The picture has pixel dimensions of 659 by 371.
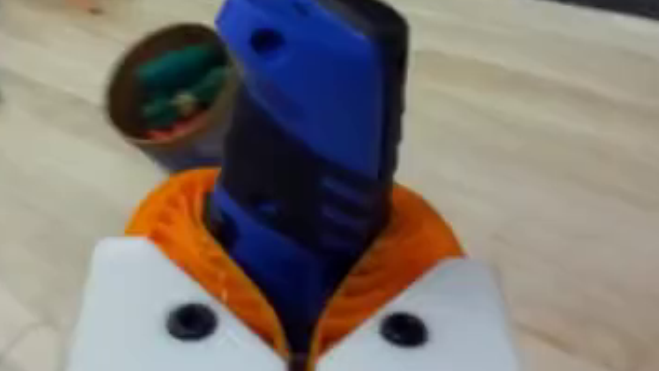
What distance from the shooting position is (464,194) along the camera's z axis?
0.61 metres

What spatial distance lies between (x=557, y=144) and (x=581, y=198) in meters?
0.06

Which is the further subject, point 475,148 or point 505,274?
point 475,148

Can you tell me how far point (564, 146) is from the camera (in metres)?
0.61

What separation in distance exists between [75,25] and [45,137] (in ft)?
0.57

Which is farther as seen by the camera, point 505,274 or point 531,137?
point 531,137

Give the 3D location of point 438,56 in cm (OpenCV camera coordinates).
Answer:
(10.9, -13.0, 68.6)

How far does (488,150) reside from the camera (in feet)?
2.05

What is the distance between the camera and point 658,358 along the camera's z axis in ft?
1.68

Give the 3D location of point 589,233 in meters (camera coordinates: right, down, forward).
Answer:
(0.207, 0.038, 0.567)

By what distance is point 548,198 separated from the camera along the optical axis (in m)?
0.59

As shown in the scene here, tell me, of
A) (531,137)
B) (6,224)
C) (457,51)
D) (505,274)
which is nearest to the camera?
(505,274)

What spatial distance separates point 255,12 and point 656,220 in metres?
0.49

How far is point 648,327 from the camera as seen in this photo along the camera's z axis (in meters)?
0.52

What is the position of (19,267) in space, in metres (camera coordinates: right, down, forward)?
(-0.324, 0.086, 0.699)

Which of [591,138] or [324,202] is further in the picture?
[591,138]

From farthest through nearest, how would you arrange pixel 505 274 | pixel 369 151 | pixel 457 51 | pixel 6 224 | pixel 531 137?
1. pixel 6 224
2. pixel 457 51
3. pixel 531 137
4. pixel 505 274
5. pixel 369 151

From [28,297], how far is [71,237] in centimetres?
7.1

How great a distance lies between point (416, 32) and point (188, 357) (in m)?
0.63

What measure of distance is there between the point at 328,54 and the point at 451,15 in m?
0.59

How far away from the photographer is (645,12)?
1.68m

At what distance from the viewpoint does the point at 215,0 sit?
81.0 cm

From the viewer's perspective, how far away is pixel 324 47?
0.488 feet
